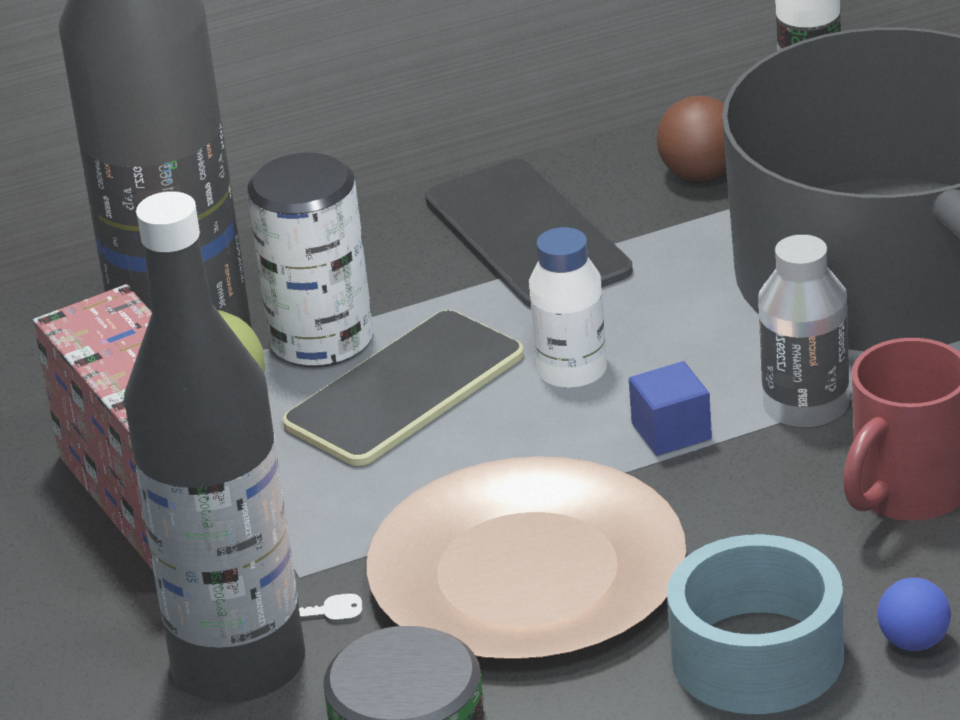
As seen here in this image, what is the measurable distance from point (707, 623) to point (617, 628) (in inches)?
2.09

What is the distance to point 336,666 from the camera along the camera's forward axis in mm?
1870

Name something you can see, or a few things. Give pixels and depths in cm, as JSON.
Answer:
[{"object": "cube", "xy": [670, 408], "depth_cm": 203.9}, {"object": "ball", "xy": [693, 139], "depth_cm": 226.0}]

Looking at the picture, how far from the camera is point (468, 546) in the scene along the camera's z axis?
1994 mm

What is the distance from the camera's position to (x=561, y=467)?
2.03m

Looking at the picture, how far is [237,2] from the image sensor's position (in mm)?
2510

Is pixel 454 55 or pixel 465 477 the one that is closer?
pixel 465 477

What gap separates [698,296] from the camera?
218.8 centimetres

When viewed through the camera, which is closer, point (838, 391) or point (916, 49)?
point (838, 391)

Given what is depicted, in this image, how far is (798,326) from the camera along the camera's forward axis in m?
2.02

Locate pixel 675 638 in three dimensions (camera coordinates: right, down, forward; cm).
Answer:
(10.6, 15.1, 187.3)

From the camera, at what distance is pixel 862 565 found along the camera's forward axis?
195.8 cm

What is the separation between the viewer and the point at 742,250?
215.7 cm

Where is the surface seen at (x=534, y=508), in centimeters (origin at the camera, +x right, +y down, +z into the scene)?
(3.2, 8.7, 201.7)

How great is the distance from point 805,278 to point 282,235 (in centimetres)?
32.1

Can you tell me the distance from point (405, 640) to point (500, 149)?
2.762 feet

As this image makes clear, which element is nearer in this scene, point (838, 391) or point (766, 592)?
point (766, 592)

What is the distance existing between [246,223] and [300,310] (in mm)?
495
